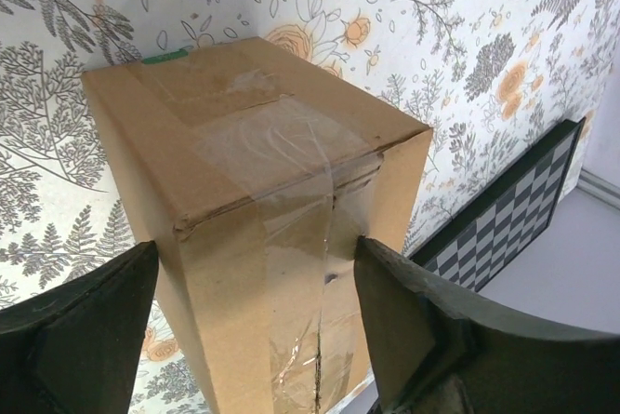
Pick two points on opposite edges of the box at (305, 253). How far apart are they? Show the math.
Actual size ≈ 19.4 cm
Endpoints: (235, 43), (351, 390)
Size in pixels = √((351 - 235)² + (390 - 43)²) = 366 px
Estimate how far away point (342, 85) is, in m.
0.159
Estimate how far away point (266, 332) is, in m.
0.143
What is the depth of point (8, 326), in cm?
6.9
